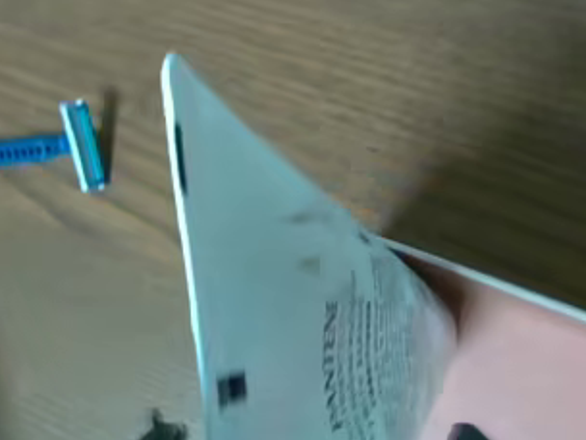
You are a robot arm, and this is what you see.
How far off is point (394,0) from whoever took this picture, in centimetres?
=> 29.0 cm
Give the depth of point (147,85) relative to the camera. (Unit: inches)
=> 12.5 in
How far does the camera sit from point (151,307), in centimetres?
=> 29.7 cm
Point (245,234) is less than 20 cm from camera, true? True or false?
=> true
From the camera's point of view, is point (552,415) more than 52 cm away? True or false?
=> false
